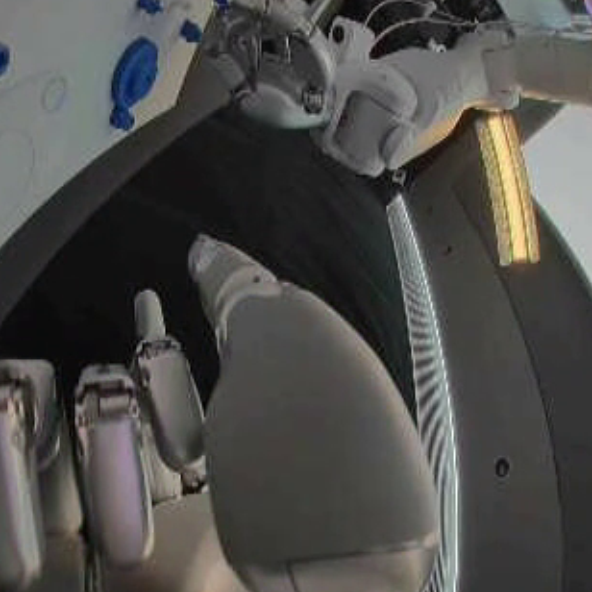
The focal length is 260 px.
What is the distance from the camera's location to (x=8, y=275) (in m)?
0.151

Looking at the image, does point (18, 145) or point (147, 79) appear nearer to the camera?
point (18, 145)

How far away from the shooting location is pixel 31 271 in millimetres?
192

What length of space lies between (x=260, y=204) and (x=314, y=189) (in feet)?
2.094

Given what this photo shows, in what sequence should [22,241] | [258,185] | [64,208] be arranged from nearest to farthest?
[22,241]
[64,208]
[258,185]

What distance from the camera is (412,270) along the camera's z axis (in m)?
2.319

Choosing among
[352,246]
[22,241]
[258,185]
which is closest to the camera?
[22,241]

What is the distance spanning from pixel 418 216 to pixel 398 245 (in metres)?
0.378

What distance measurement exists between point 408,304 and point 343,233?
782mm

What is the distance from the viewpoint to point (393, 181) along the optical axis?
3.045 meters

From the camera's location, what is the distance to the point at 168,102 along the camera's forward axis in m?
0.329

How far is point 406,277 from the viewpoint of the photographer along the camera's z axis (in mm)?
2302

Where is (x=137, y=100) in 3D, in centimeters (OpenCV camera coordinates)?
(-14.9, -16.9, 21.0)

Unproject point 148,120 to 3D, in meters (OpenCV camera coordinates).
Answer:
(-0.190, -0.208, 0.300)

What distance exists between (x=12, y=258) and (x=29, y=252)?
0.029m

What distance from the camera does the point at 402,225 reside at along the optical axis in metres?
2.770

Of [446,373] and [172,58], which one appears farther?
[446,373]

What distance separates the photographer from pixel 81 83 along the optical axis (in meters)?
0.138

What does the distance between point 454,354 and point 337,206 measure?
114.7 centimetres

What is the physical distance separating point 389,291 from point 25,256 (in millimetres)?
2134

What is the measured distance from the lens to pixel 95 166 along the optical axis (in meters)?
0.239

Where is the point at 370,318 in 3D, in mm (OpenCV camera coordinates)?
(461, 101, 1621)
